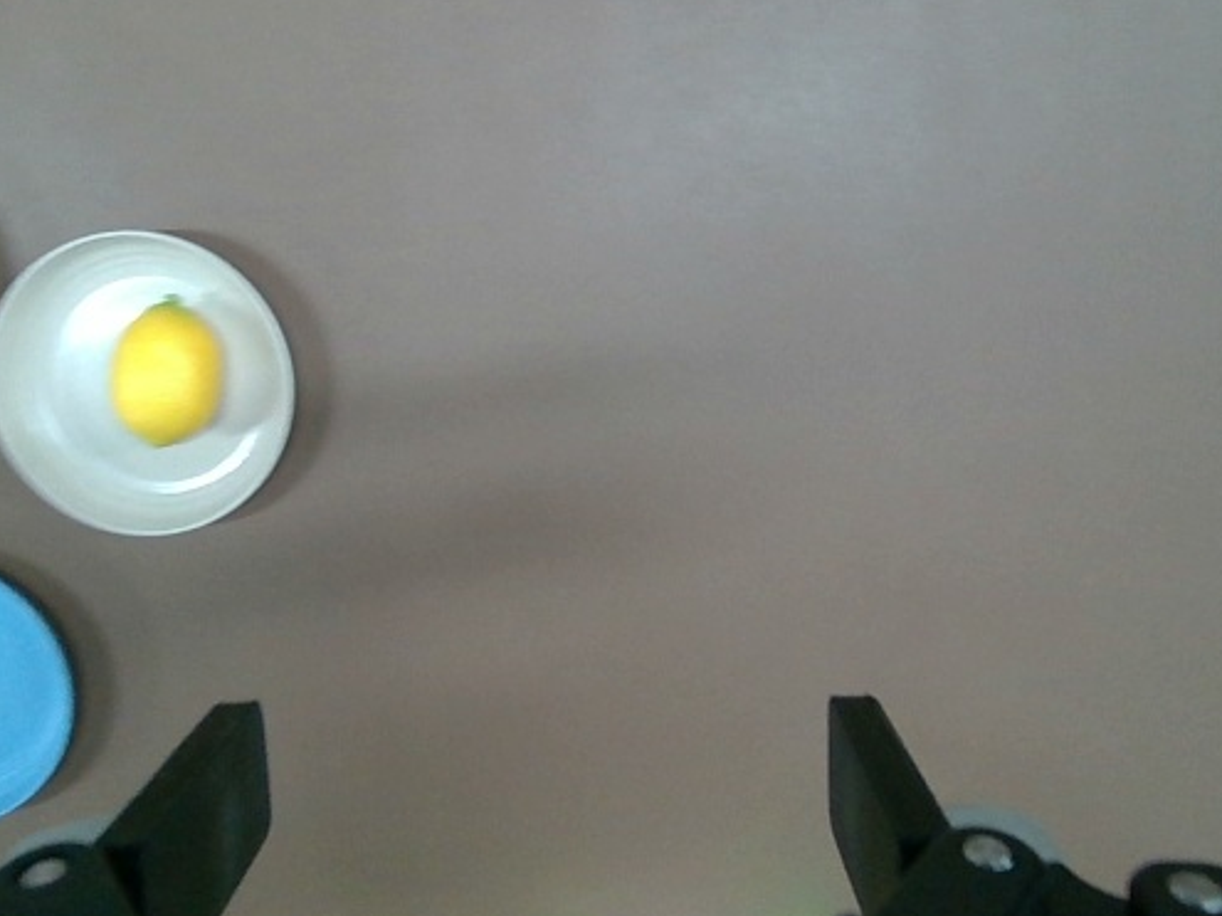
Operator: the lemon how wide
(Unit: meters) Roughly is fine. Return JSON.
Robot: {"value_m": 0.07}
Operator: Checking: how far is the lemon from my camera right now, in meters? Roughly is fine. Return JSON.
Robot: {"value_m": 0.57}
